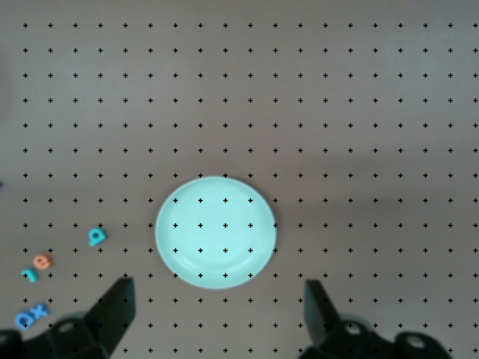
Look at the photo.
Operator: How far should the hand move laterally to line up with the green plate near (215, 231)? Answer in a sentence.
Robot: Measured sideways from the fingers, the position of the green plate near (215, 231) is 0.030 metres to the left.
